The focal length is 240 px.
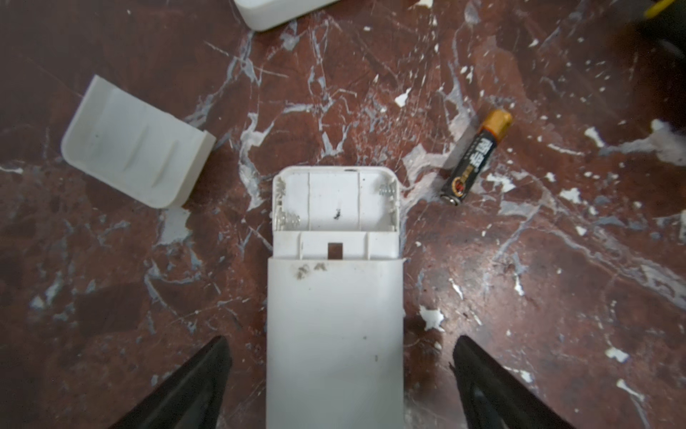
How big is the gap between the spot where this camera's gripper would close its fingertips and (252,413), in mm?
52

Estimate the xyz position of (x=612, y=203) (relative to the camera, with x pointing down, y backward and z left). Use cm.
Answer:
(-0.4, -10.9, -12.4)

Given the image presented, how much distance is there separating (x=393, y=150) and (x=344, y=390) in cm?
9.5

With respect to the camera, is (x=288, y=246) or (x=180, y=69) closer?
(x=288, y=246)

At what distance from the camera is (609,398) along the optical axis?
0.10 metres

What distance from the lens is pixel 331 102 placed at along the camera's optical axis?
0.11 meters

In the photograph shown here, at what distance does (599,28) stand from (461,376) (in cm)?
16.1

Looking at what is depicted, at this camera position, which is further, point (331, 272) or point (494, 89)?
point (494, 89)

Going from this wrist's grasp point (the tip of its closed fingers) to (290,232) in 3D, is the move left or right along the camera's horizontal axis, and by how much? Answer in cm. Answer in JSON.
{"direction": "left", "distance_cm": 1.9}

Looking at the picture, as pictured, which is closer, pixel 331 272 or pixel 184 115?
pixel 331 272

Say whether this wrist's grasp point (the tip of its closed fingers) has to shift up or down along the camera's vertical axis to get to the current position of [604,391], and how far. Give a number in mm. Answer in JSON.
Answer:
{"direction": "down", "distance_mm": 22}

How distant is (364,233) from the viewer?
0.10 meters

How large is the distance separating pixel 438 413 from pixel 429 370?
17 millimetres

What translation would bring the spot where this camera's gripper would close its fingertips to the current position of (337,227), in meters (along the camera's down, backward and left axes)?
(-0.045, -0.010, 0.001)

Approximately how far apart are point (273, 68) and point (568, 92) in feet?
0.46

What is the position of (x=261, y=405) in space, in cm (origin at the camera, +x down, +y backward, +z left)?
(7.9, -10.7, 3.5)

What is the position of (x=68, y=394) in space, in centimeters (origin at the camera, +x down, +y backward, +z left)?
(7.6, -10.8, 12.3)

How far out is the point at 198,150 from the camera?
102mm

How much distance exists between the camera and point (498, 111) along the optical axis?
10.4 centimetres

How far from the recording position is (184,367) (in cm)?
7.7

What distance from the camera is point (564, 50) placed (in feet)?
0.37

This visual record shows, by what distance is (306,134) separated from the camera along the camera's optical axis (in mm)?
113

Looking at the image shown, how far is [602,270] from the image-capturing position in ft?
0.35

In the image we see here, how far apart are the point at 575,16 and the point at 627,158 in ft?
0.22
